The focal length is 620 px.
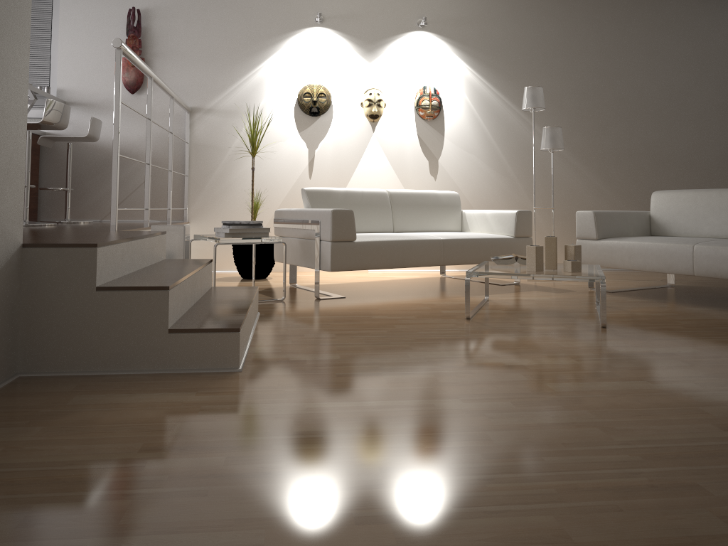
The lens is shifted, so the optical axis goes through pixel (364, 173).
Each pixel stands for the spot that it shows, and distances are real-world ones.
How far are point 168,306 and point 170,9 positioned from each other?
13.7ft

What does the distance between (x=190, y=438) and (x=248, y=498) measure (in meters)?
0.38

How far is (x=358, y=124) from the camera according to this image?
5861 millimetres

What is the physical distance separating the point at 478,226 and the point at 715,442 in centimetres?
349

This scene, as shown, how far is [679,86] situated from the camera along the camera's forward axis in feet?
20.5

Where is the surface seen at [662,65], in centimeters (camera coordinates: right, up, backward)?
(299, 108, -624)

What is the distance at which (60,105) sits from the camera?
427 centimetres

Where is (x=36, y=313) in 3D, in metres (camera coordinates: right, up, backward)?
(-1.13, -0.48, -2.16)

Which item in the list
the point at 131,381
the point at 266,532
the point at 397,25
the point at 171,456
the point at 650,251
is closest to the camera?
the point at 266,532

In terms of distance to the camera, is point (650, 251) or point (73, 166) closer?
point (650, 251)

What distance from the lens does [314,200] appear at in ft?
14.9

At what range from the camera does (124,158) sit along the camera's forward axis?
5603 mm

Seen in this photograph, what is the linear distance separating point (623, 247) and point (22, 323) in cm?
356

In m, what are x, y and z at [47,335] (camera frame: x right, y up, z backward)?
(-1.10, -0.56, -2.16)

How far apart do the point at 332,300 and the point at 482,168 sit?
2571mm

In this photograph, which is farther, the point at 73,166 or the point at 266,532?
the point at 73,166

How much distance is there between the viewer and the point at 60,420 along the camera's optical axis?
169 cm

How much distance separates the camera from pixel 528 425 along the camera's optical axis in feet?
5.51

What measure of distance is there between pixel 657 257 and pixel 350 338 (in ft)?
7.43

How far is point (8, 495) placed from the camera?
4.11 feet

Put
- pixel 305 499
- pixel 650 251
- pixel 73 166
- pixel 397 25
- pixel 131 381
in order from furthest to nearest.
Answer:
pixel 397 25, pixel 73 166, pixel 650 251, pixel 131 381, pixel 305 499

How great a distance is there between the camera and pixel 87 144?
5575 mm
